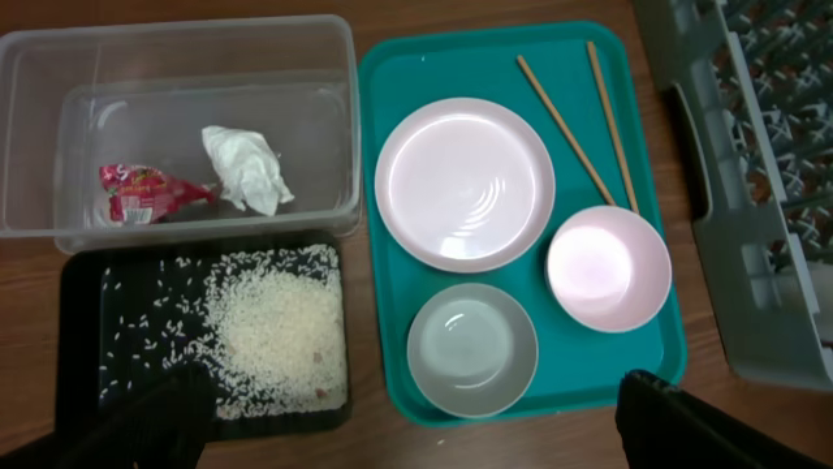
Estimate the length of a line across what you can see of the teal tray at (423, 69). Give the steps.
Physical size ≈ 41.2 cm
Edges: (493, 29), (541, 413)
Size in pixels = √((541 − 493)² + (413 − 29)²) = 387 px
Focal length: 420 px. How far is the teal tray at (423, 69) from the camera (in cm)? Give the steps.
Depth = focal length × physical size / size in pixels = 420 × 41.2 / 387 = 44.7 cm
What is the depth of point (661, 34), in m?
0.463
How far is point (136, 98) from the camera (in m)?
0.456
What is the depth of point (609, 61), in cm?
47.7
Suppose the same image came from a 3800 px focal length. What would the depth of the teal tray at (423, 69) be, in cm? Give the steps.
Depth = focal length × physical size / size in pixels = 3800 × 41.2 / 387 = 404.5 cm
